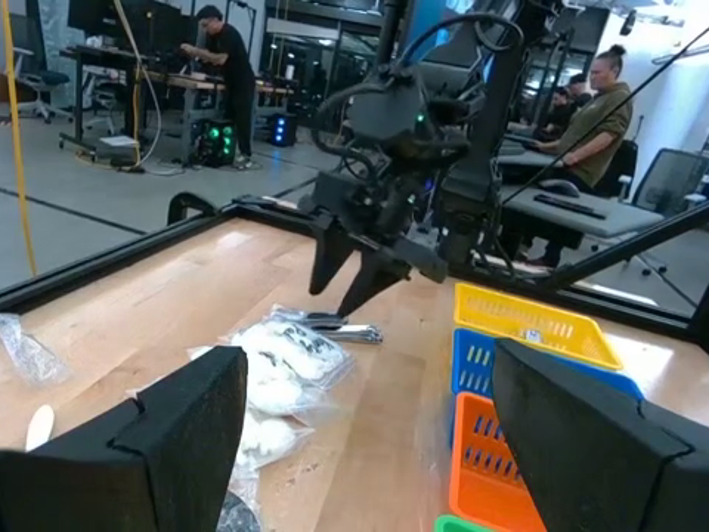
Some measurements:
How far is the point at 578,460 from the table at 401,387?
0.38 m
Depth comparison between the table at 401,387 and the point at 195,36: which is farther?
the point at 195,36
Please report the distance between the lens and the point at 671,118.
3.72 m
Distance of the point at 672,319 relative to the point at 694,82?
3.82 m
